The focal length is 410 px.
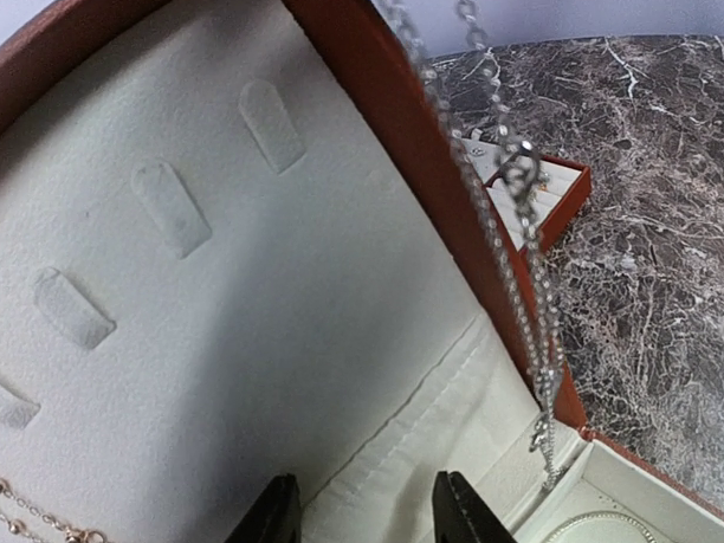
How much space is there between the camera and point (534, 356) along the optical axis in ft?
0.35

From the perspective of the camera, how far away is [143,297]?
6.9 centimetres

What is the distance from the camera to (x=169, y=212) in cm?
6.7

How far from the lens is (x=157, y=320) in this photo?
7.1 cm

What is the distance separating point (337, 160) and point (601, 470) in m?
0.14

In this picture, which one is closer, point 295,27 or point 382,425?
point 295,27

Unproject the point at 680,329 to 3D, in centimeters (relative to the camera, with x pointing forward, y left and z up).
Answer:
(17.4, -17.5, -3.1)

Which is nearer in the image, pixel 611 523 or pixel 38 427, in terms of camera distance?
pixel 38 427

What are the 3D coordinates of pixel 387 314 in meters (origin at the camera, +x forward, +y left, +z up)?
(0.095, -0.006, -0.010)

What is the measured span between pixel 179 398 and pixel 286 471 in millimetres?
34

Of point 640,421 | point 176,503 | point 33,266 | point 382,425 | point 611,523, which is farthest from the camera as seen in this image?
point 640,421

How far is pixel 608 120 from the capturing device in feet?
1.02

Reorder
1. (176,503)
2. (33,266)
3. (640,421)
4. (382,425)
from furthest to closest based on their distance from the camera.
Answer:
(640,421) > (382,425) > (176,503) > (33,266)

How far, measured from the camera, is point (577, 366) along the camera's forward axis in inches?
7.56

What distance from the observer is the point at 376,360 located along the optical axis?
9.6 centimetres

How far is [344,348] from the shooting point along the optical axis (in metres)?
0.09

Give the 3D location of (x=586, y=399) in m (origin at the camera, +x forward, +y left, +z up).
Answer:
(0.178, -0.114, -0.064)

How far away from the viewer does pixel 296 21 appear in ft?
0.24

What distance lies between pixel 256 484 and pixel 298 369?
0.03 metres

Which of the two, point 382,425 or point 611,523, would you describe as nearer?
point 382,425

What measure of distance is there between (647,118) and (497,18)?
1.116 feet

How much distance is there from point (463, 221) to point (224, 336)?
0.188 feet

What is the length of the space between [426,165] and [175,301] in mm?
58
